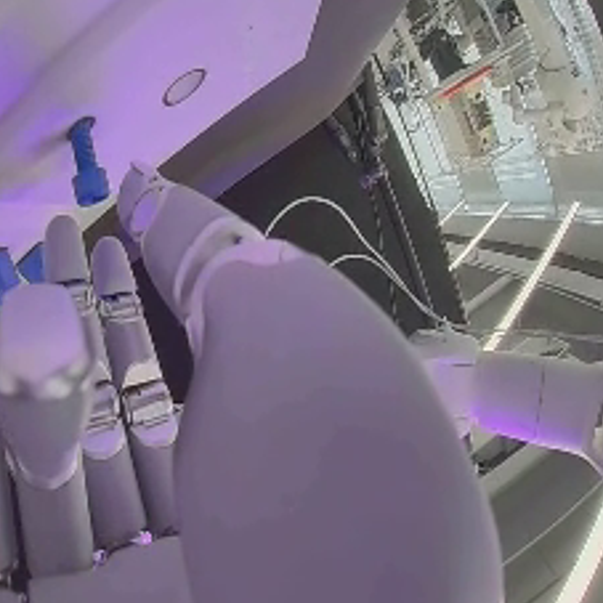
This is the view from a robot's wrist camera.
**Question:** The surface at (136,17) — depth?
**Answer:** 3.4 inches

**Question:** Camera-wise, the surface at (192,163) or the surface at (298,142), which is closer?
**Answer:** The surface at (192,163)

**Question:** The surface at (298,142) to the surface at (426,17), how far?
**Answer:** 111.6 inches

